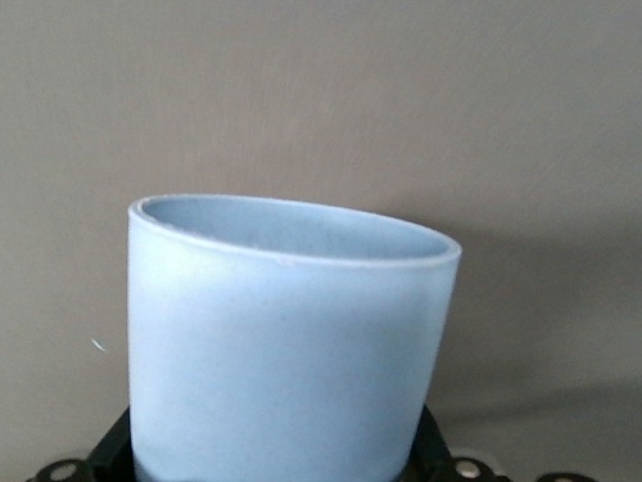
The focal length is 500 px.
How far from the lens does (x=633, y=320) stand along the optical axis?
0.554ft

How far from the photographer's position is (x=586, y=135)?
0.548ft

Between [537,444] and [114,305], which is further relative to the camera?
[114,305]

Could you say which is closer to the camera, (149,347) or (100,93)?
(149,347)

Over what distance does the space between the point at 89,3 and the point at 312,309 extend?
20.8 cm

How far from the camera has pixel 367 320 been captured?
0.096 metres

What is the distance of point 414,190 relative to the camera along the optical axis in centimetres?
18.7

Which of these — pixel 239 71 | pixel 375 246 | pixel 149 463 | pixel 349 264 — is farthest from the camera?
pixel 239 71

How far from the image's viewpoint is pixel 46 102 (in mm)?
238

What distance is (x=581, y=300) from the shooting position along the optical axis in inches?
6.82

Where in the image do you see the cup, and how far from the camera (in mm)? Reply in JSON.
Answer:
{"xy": [286, 373], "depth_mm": 96}

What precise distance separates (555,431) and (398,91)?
0.136 metres

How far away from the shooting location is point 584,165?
0.168 m

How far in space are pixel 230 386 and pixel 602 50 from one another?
0.155 meters

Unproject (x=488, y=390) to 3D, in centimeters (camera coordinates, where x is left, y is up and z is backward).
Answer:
(-6.2, -5.6, -18.7)

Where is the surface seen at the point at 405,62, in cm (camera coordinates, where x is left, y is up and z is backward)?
(-3.1, 6.5, -18.3)

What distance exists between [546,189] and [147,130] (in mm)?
166

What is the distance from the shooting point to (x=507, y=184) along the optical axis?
17.7 centimetres
